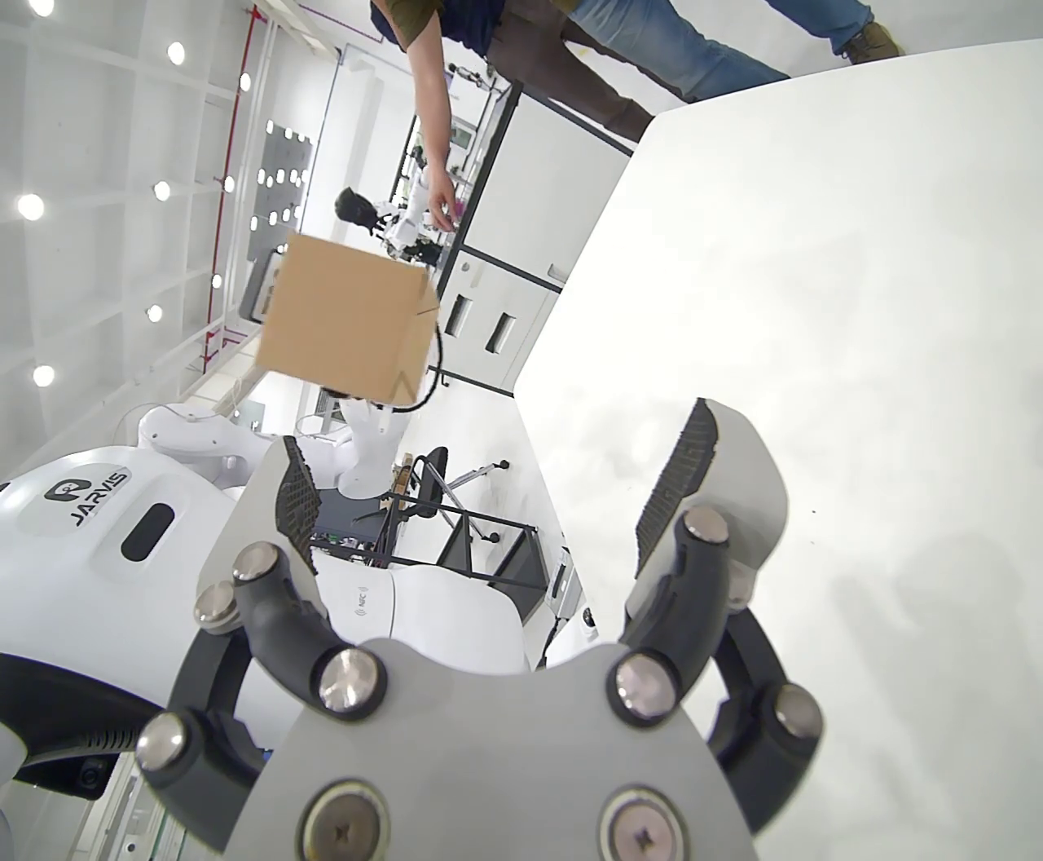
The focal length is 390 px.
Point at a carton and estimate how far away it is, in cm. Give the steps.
Position in the image: (348, 322)
Opposite edges: (331, 390), (369, 253)
Apparent span = √((369 − 331)² + (390 − 253)²) = 142 px
Physical span ≈ 8.1 cm
Depth = focal length × physical span ÷ apparent span = 390 × 8.1 ÷ 142 = 22.2 cm
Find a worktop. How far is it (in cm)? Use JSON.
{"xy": [816, 286], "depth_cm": 31.5}
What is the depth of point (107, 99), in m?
3.42
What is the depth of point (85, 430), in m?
4.01
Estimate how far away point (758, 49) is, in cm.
141.2
